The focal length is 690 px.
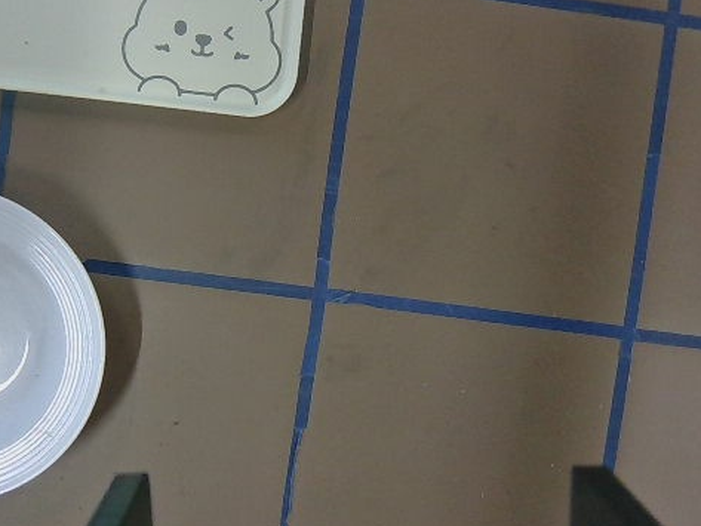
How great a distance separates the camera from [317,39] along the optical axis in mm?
504

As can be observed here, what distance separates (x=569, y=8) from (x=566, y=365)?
0.27m

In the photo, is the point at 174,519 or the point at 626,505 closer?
the point at 626,505

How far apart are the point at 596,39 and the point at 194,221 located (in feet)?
1.08

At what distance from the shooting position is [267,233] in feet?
1.68

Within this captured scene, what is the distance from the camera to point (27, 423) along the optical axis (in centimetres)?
48.6

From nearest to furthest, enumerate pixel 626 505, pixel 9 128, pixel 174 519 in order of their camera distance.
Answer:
pixel 626 505, pixel 9 128, pixel 174 519

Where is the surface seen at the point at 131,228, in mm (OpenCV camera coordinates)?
(-163, -25, 502)

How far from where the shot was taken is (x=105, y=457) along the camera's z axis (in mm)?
513

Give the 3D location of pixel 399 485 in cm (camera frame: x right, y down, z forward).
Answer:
(3.7, 16.9, 53.5)

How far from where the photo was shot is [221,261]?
510 mm

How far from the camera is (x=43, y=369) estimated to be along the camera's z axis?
490mm

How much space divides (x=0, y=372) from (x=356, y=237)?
0.921 feet

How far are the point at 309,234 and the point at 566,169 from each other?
201 millimetres

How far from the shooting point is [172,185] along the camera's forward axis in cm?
50.2

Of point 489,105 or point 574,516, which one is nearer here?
point 574,516

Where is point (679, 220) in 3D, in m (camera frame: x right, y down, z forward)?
(0.250, -0.033, 0.540)

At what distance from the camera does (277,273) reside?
0.52 metres

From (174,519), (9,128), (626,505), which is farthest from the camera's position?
(174,519)

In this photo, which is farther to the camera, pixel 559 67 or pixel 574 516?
pixel 559 67

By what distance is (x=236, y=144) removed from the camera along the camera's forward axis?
504 mm

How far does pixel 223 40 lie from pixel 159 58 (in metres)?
0.05

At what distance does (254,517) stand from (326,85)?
13.01 inches
